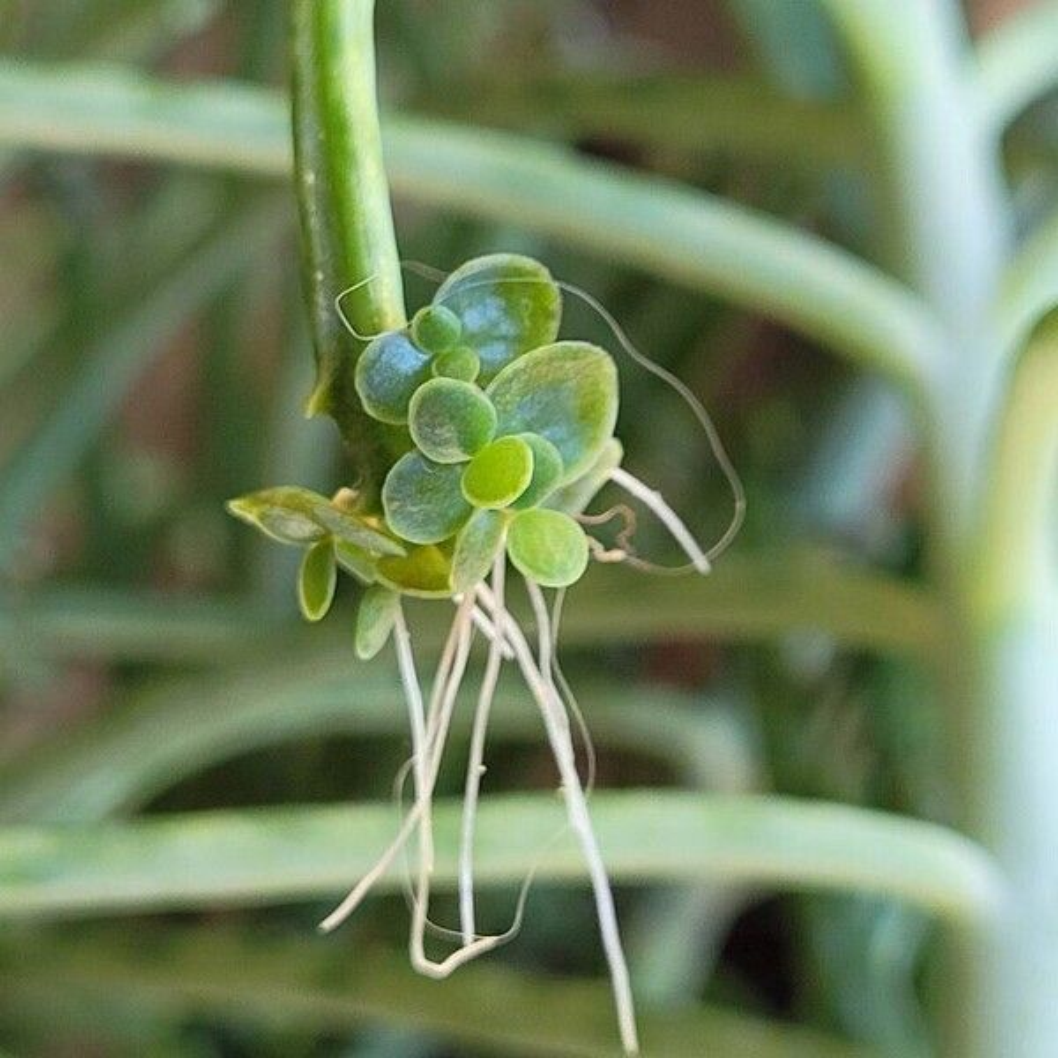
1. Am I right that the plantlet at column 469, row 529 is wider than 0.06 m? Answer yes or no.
No
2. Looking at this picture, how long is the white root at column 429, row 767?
0.030 m or so.
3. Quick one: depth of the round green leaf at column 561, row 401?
0.120 m, roughly.
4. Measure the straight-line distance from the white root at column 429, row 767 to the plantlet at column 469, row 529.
roughly 0.027 m
